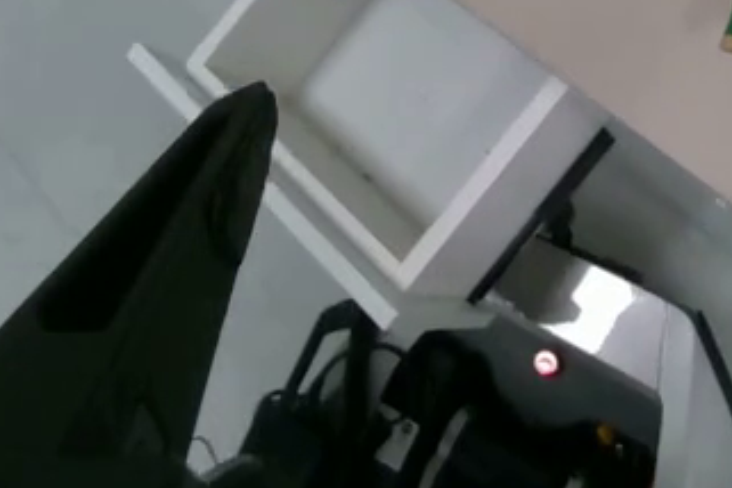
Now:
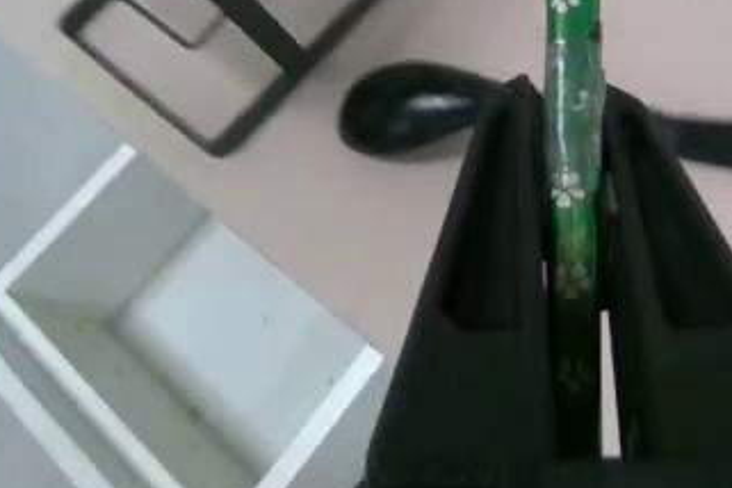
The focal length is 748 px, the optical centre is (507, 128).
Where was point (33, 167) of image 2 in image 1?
out of view
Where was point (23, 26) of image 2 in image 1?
out of view
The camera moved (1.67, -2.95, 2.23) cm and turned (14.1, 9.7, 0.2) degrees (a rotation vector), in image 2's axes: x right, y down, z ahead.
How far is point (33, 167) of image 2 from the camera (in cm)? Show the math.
Match in image 1: out of view, so can't triangulate
Estimated depth ≈ 129.8 cm
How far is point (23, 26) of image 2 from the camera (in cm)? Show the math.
Match in image 1: out of view, so can't triangulate
Estimated depth ≈ 36.9 cm
